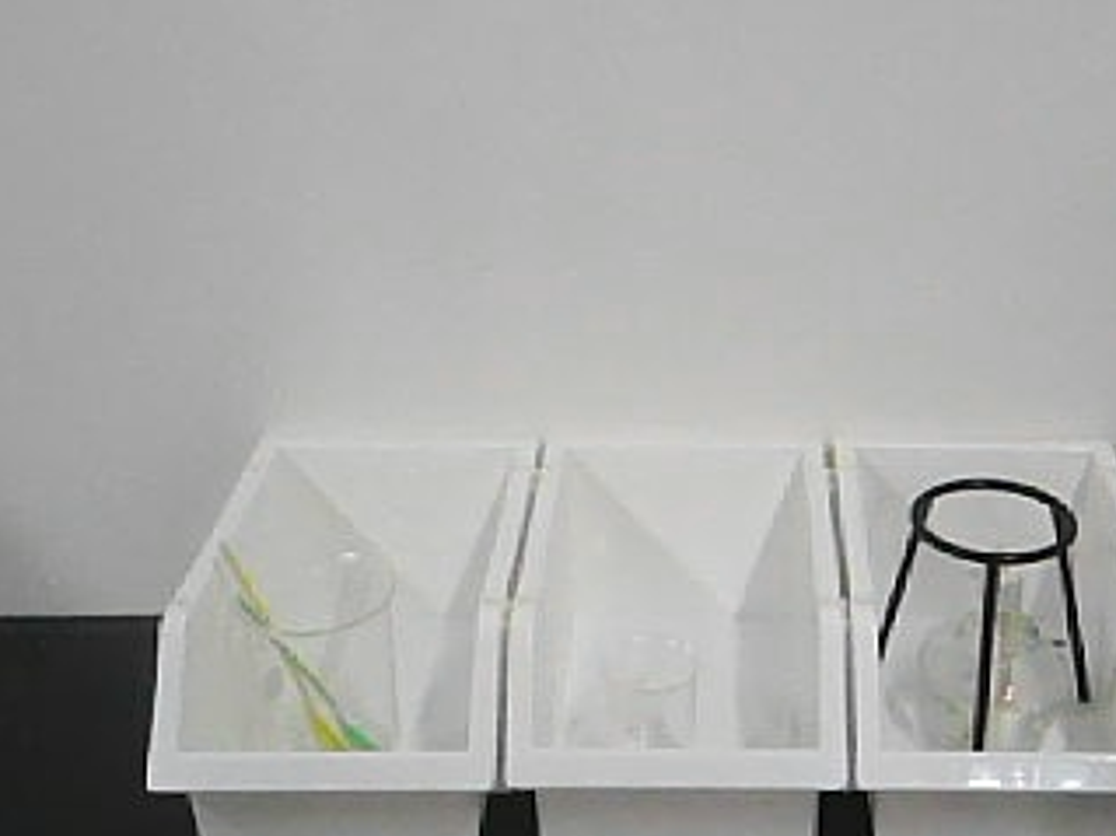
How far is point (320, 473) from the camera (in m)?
0.948
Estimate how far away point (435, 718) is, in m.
0.903
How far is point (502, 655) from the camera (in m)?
0.785
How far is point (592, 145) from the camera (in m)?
0.891
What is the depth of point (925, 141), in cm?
88.5
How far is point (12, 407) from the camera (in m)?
0.957
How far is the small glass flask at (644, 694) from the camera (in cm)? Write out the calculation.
True span ≈ 5.7 cm
Endpoints: (592, 694), (697, 694)
Apparent span = 697 − 592 = 105 px
Focal length ≈ 1720 px
Depth = focal length × true span / apparent span = 1720 × 5.7 / 105 = 93.4 cm
